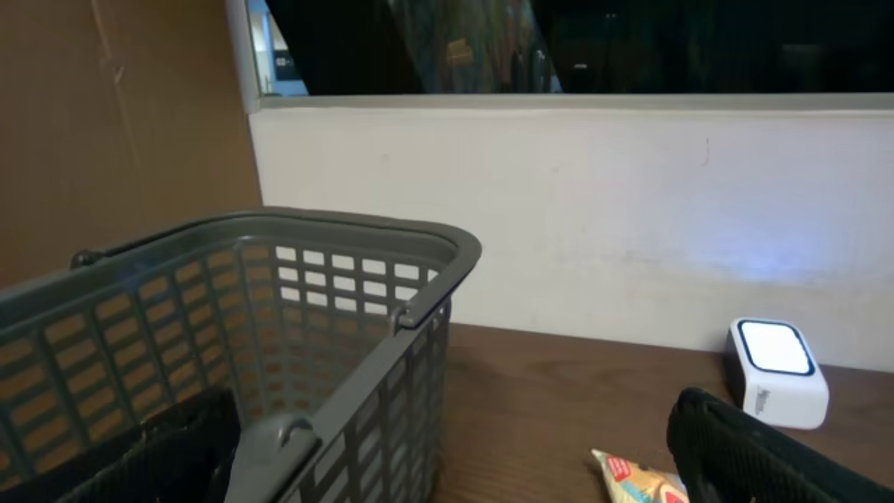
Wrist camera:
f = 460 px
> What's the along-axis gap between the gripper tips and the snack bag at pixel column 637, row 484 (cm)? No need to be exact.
20 cm
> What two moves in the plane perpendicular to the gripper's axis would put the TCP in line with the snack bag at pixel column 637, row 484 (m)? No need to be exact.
right: 0.17 m, down: 0.29 m
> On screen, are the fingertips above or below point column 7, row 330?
below
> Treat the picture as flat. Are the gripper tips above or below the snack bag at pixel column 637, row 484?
above
